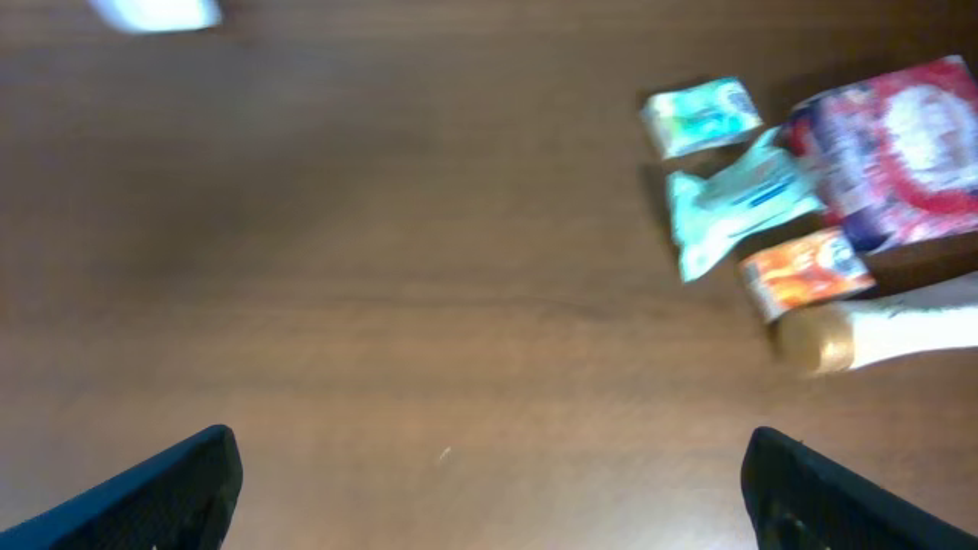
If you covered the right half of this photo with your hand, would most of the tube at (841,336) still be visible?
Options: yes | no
no
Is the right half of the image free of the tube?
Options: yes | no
no
